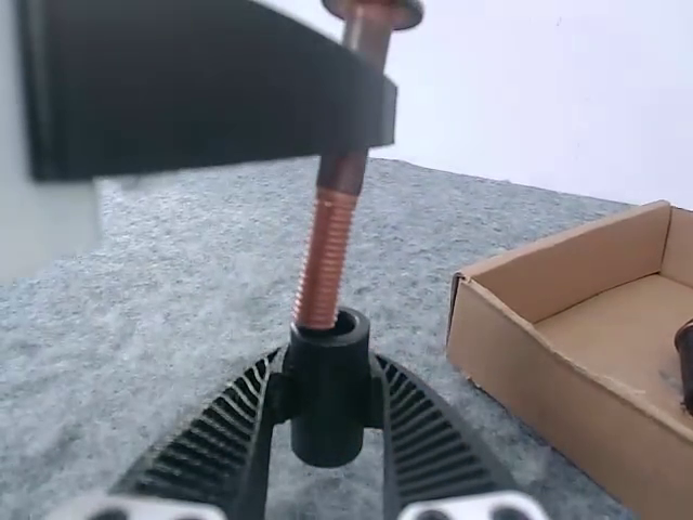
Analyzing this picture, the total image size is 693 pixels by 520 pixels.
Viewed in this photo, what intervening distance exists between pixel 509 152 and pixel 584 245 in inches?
8.56

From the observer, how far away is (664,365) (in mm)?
199

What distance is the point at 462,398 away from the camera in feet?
0.612

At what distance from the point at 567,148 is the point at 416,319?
0.239m

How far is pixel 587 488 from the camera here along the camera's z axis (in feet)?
0.495

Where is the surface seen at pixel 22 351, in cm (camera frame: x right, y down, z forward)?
(-14.8, 4.0, 21.5)

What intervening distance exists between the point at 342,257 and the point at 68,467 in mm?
128

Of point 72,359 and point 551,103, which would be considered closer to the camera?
point 72,359

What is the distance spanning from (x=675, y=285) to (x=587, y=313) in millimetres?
64

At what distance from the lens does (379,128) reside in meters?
0.087

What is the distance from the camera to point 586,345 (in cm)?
21.1

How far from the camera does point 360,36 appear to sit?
0.301ft

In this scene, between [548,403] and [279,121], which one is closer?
[279,121]

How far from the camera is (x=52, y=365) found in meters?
0.206

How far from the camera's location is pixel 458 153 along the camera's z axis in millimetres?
447

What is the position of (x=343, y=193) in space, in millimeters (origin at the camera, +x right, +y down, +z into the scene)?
(-3, -13, 95)

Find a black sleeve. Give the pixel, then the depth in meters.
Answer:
[327,384], 0.106 meters

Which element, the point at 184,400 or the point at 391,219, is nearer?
the point at 184,400
